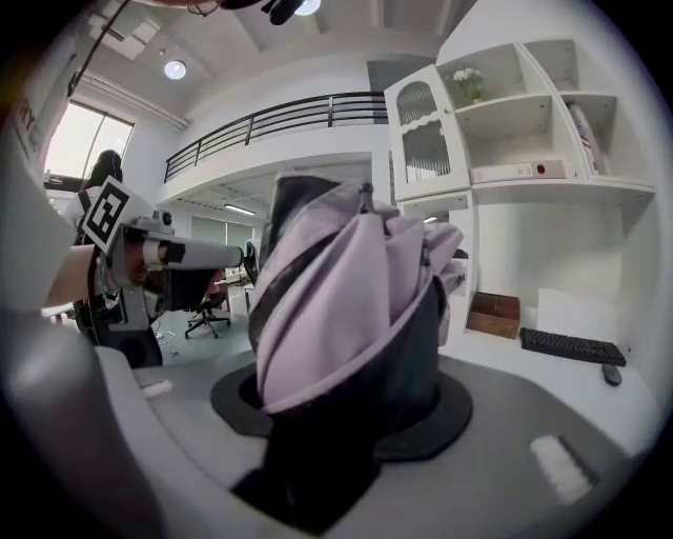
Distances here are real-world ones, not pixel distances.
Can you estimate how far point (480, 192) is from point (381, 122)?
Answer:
about 2.69 m
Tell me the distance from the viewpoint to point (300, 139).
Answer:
about 2.15 m
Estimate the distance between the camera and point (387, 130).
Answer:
about 1.84 m
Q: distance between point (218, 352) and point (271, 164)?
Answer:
about 2.94 m
